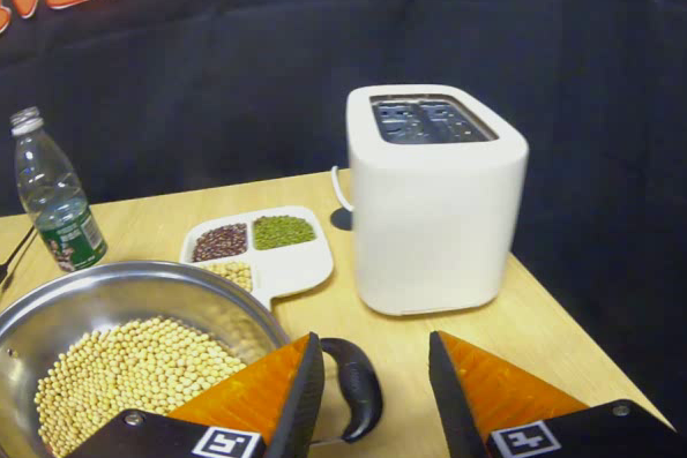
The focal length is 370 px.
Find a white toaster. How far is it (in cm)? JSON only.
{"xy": [434, 197], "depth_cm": 21.9}
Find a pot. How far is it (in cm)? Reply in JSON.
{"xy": [91, 307], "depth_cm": 22.4}
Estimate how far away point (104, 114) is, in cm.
45.5
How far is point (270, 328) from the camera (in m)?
0.200
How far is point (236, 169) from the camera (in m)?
0.569
